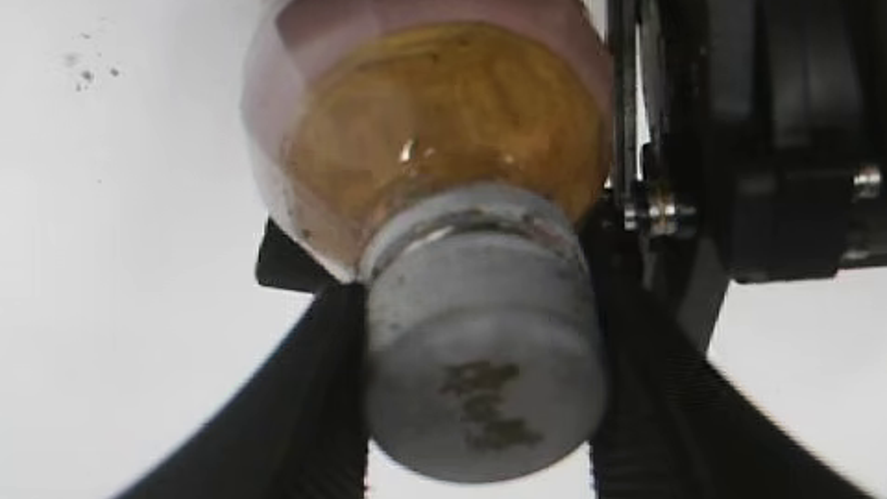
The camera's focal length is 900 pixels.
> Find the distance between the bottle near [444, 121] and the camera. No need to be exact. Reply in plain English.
12 cm, roughly.
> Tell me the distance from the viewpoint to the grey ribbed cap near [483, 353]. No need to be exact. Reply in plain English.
Looks like 10 cm.
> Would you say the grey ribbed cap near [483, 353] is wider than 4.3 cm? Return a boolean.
False
